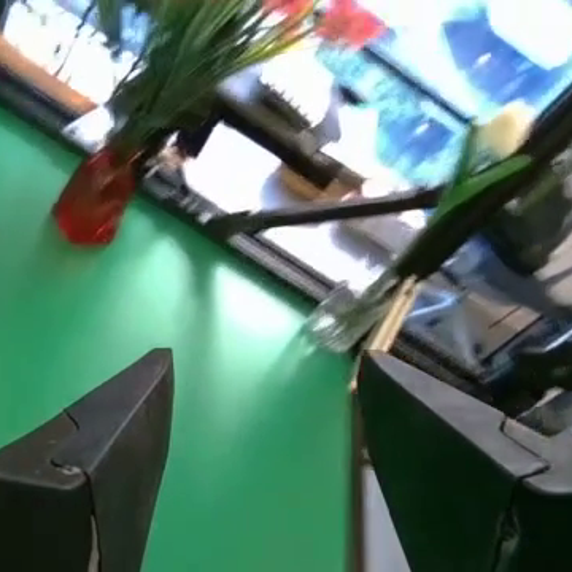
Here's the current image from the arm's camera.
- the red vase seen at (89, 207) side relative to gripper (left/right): Left
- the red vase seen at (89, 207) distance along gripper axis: 15.7 in
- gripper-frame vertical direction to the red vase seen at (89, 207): Down
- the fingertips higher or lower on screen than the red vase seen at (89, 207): Lower
